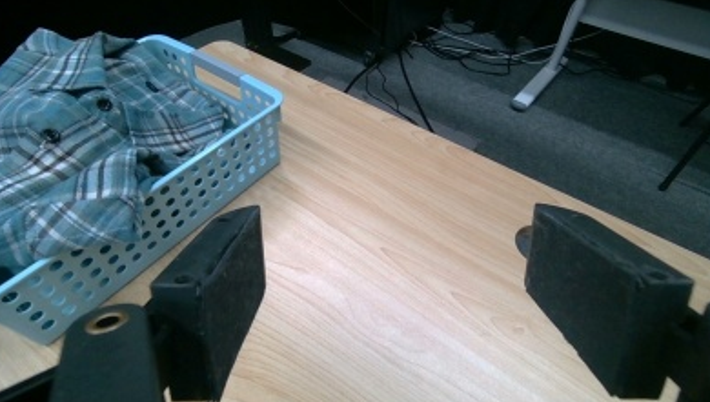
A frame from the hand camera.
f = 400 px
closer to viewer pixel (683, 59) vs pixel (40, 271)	pixel (40, 271)
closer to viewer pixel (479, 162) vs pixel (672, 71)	pixel (479, 162)
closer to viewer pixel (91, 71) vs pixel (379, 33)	pixel (91, 71)
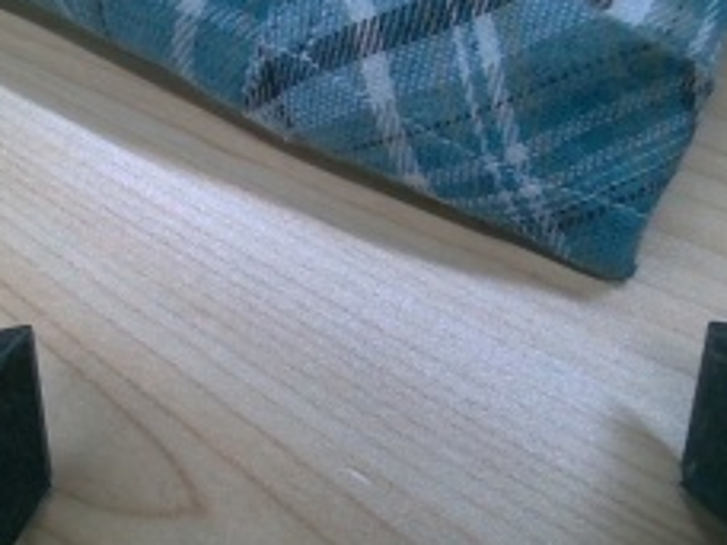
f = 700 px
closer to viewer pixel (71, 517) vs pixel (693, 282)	pixel (71, 517)
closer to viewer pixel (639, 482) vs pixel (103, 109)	pixel (639, 482)
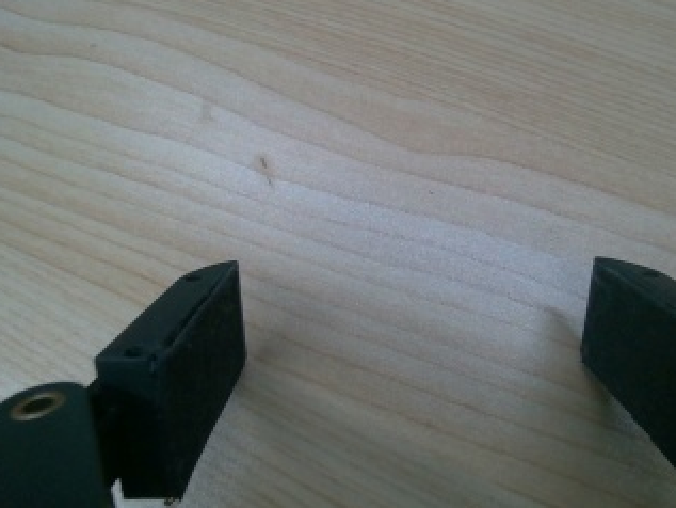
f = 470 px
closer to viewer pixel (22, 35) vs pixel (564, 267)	pixel (564, 267)
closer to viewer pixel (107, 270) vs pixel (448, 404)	pixel (448, 404)
